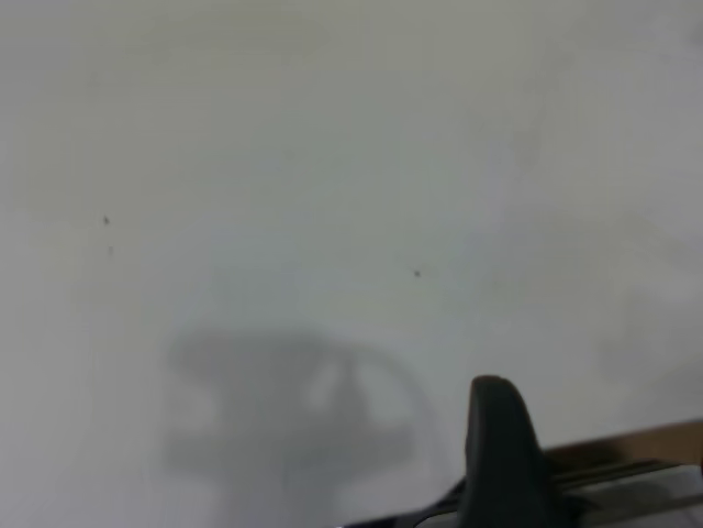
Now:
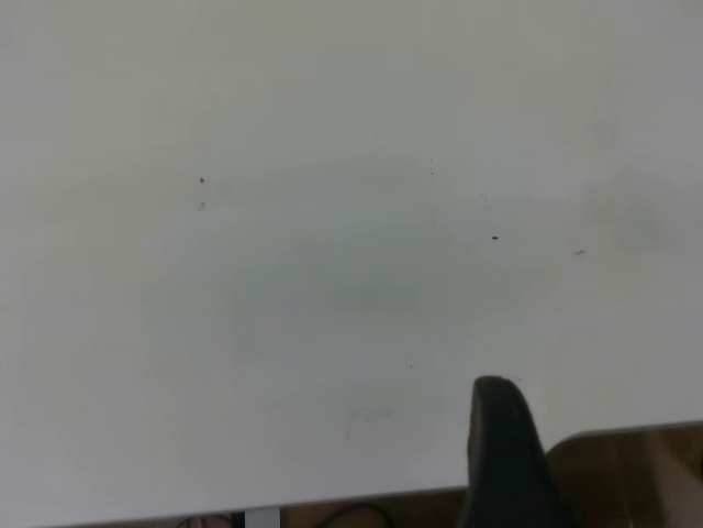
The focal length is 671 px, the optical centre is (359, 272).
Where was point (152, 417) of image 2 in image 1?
[88, 483]
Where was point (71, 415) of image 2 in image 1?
[6, 488]
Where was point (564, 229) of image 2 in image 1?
[478, 259]
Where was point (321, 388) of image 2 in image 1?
[252, 440]
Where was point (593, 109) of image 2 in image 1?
[510, 121]
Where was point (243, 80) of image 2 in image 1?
[133, 89]
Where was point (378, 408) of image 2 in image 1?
[307, 454]
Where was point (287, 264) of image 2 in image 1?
[206, 313]
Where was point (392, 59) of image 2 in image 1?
[301, 60]
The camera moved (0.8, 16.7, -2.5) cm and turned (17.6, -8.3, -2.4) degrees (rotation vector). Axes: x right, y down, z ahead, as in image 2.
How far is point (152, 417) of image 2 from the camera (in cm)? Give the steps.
In image 1: (88, 483)
Lens distortion: small
With the camera's turn undone = (88, 483) rotated by (-17.6, 8.3, 2.4) degrees = (150, 712)
Parallax in y = 712 - 417 = 295 px
Pixels from centre = 712 - 272 = 440 px
Depth = (focal length × move down - pixels from centre × move ahead) / parallax = (671 × 16.7 - 440 × (-2.5)) / 295 = (11205.7 - (-1100)) / 295 = 12305.7 / 295 = 41.7 cm
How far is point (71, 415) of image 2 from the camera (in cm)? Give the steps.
In image 1: (6, 488)
Lens distortion: small
With the camera's turn undone = (6, 488) rotated by (-17.6, 8.3, 2.4) degrees = (65, 708)
Parallax in y = 708 - 415 = 293 px
Pixels from centre = 708 - 272 = 436 px
Depth = (focal length × move down - pixels from centre × move ahead) / parallax = (671 × 16.7 - 436 × (-2.5)) / 293 = (11205.7 - (-1090)) / 293 = 12295.7 / 293 = 42.0 cm
